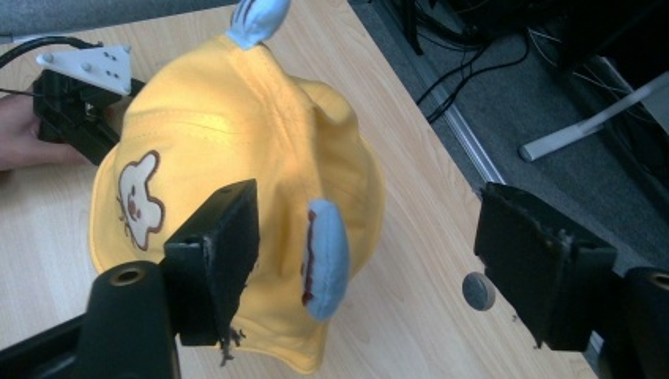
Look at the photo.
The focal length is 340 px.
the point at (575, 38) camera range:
139 cm
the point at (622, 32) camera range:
118 cm
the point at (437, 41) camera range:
152 cm
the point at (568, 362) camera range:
45 cm
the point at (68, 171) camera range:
39 cm
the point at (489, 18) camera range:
150 cm
